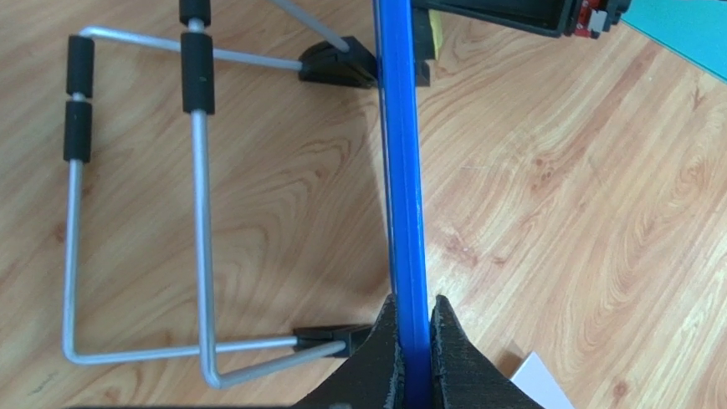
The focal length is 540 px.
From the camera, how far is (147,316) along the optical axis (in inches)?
10.48

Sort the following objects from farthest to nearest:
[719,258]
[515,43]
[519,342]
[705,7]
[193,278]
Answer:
[705,7]
[719,258]
[515,43]
[519,342]
[193,278]

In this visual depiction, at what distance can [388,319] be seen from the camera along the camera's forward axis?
12.5 centimetres

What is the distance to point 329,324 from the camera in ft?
0.98

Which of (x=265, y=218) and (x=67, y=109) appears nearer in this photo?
(x=67, y=109)

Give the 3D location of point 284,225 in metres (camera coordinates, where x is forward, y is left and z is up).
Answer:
(0.297, 0.041, -0.012)

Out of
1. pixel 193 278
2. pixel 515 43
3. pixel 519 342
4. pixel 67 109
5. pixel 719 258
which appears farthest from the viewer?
pixel 719 258

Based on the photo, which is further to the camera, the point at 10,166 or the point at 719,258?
the point at 719,258

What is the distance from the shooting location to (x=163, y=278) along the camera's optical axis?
272mm

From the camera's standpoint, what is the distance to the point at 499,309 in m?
0.34

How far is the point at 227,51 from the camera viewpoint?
298 millimetres

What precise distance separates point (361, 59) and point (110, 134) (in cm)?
13.1

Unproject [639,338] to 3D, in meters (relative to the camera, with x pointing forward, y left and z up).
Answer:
(0.383, -0.209, -0.101)

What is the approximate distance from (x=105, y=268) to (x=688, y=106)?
0.45 m

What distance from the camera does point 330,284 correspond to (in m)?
0.30

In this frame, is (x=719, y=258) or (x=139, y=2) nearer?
(x=139, y=2)

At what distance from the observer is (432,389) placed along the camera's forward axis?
8.7 centimetres

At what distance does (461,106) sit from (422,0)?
0.10 metres

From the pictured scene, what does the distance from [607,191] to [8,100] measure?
36.5 centimetres

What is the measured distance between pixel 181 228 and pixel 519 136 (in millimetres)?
222

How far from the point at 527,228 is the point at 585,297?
6.9 centimetres

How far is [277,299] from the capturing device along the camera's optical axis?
0.950 ft

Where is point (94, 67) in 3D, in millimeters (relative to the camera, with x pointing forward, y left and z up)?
(275, 125, 64)
